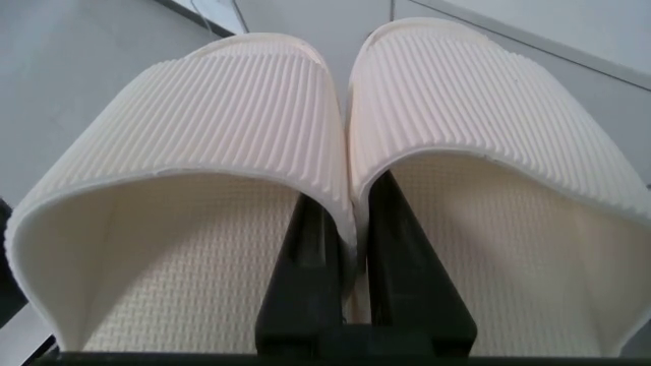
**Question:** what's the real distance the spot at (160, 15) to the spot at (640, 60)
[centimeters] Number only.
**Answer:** 169.6

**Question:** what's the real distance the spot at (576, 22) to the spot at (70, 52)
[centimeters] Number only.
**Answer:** 191.2

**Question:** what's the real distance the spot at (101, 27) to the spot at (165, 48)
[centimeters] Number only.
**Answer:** 38.9

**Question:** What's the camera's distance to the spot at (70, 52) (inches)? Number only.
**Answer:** 59.9

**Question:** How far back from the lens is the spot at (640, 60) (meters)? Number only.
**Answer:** 0.239

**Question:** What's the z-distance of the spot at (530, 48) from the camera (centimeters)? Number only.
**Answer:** 27.0

